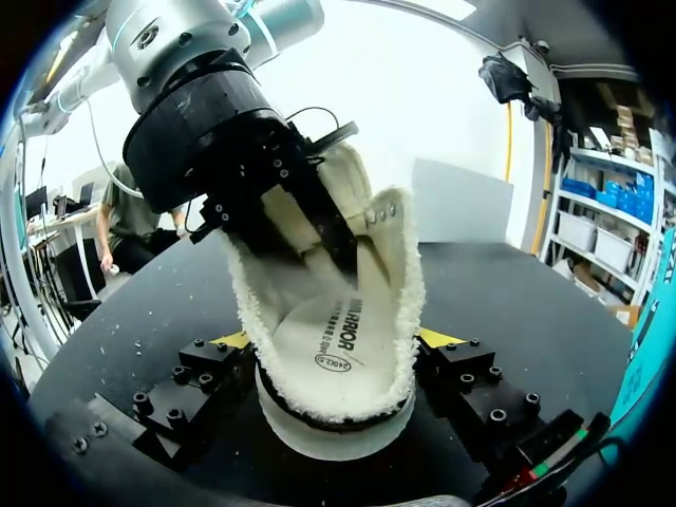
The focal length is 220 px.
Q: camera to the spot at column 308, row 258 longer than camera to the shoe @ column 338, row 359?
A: yes
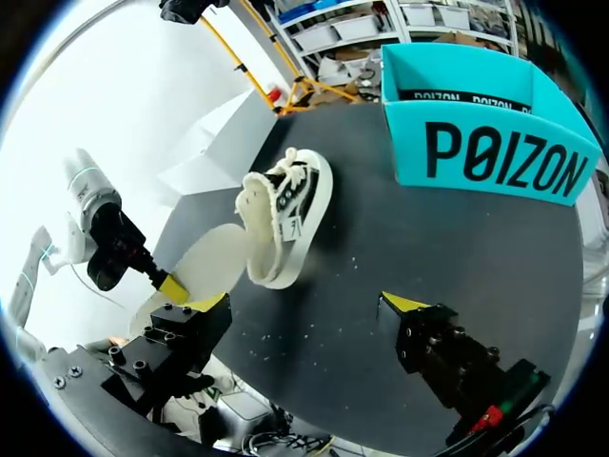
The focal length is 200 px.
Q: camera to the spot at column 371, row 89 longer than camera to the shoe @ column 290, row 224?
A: yes
